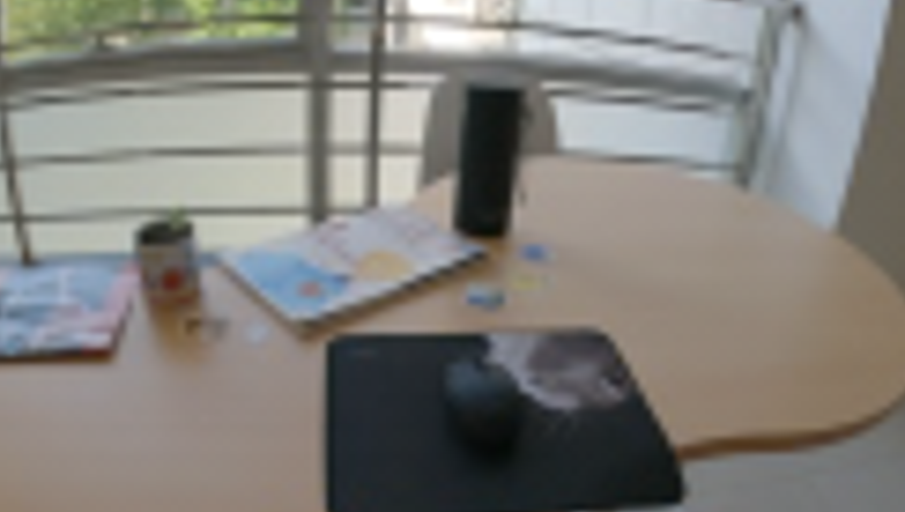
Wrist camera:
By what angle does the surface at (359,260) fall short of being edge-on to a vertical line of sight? 89°
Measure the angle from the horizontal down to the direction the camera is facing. 27°
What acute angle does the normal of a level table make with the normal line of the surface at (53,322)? 0°
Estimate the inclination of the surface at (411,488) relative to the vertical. 89°
